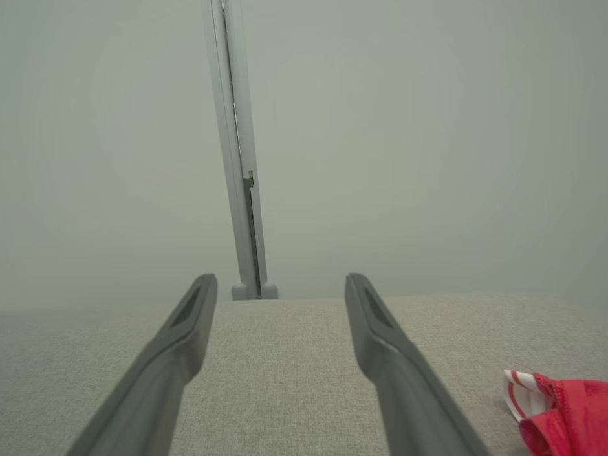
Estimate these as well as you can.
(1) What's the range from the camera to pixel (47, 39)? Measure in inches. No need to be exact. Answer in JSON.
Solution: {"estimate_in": 23}
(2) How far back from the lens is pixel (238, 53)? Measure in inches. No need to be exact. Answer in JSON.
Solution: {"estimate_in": 24}
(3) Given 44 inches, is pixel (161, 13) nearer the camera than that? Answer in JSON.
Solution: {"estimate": true}
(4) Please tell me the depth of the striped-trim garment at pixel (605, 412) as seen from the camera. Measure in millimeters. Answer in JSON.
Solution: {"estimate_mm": 177}
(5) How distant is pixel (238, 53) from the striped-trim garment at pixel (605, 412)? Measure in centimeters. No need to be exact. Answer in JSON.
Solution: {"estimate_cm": 68}
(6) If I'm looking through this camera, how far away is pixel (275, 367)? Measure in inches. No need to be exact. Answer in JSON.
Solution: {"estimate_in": 11}
